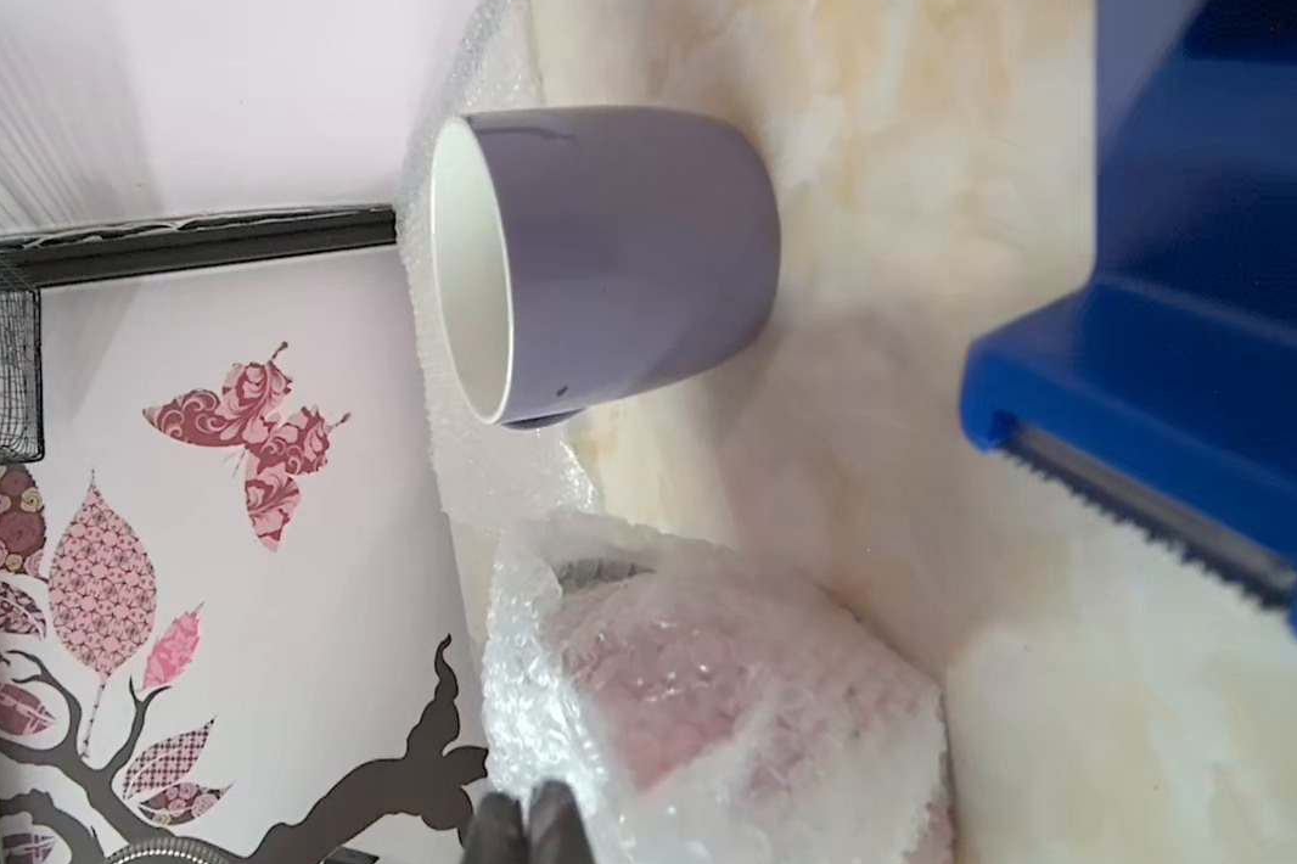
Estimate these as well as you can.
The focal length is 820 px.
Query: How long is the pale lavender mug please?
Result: I'd put the pale lavender mug at 11.5 cm.
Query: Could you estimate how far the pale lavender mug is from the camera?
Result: Approximately 21.8 cm.
